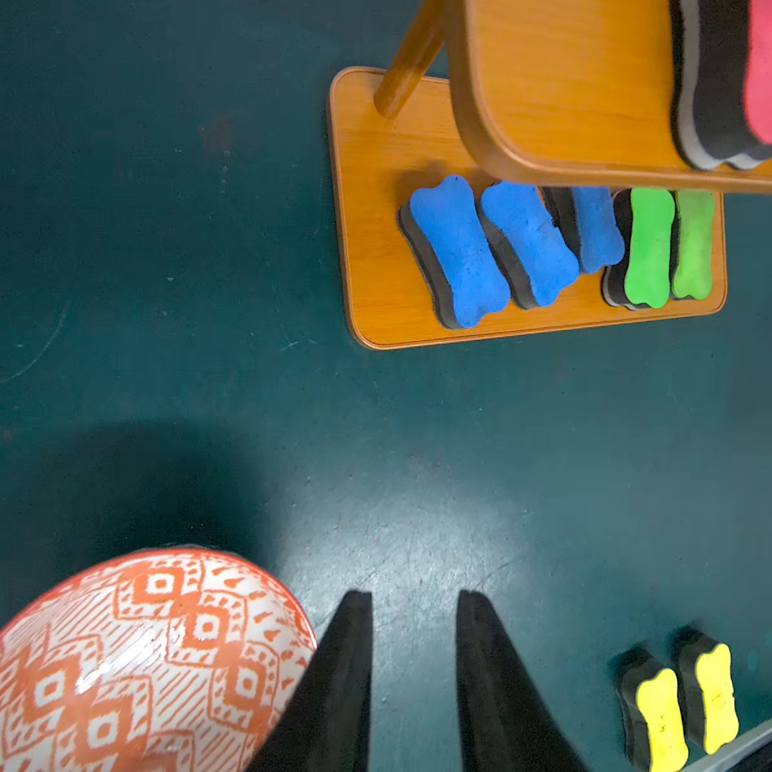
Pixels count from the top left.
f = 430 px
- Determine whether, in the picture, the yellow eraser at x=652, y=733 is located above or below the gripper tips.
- below
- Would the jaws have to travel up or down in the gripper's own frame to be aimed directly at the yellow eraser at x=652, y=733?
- down
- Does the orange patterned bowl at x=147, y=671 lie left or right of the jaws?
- left
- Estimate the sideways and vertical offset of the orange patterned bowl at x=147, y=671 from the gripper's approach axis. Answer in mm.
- left: 117 mm, then down: 105 mm
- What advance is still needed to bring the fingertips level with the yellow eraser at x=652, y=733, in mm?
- 95 mm
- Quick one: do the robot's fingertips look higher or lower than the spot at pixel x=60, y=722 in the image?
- higher
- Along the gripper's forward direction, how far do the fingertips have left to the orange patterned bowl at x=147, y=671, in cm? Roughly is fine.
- 5 cm
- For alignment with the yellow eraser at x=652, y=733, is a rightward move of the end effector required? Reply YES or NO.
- YES
